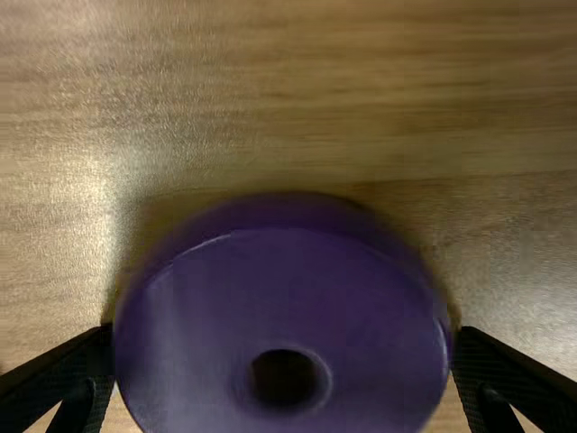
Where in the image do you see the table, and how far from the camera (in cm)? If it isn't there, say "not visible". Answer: <270, 109>, 7 cm
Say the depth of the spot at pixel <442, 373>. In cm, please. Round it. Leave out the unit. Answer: 8
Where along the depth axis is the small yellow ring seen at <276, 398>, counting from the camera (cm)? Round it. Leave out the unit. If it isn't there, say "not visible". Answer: not visible
